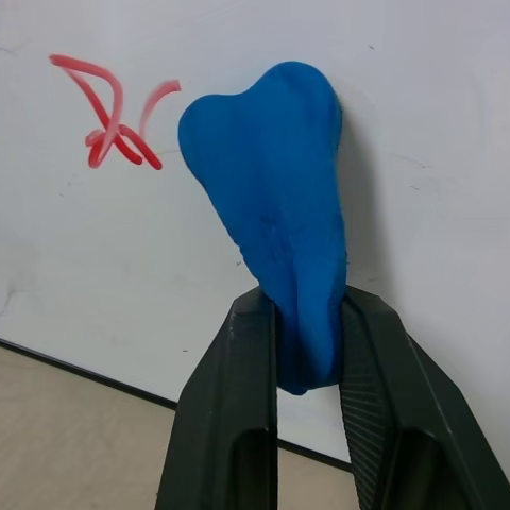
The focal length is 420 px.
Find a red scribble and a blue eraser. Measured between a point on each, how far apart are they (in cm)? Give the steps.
Red scribble: pixel (100, 140), depth: about 11.4 cm
Blue eraser: pixel (260, 146), depth: about 8.9 cm
Gap across the image: about 4.4 cm
Depth gap = 11.4 - 8.9 = 2.5 cm
Total distance = sqrt(gap across the image^2 + depth gap^2) = sqrt(4.4^2 + 2.5^2) = 5.1 cm
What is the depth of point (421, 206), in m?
0.099
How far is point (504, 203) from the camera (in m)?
0.094
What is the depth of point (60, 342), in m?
0.155
